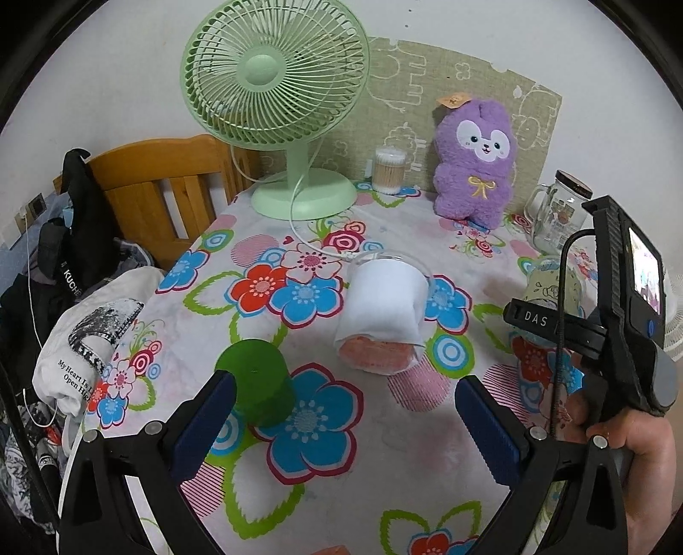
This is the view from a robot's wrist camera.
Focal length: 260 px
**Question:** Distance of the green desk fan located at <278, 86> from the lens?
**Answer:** The camera sees the green desk fan located at <278, 86> at a depth of 19.6 cm.

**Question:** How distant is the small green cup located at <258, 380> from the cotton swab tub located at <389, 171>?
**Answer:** Measured in 3D, the distance from the cotton swab tub located at <389, 171> to the small green cup located at <258, 380> is 39.3 cm.

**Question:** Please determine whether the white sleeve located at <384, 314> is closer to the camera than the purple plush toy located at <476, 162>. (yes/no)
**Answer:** Yes.

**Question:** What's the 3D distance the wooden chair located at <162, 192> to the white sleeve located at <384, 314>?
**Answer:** The white sleeve located at <384, 314> lies at a distance from the wooden chair located at <162, 192> of about 68.7 cm.

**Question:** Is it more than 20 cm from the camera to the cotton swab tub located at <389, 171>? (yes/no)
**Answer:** Yes.

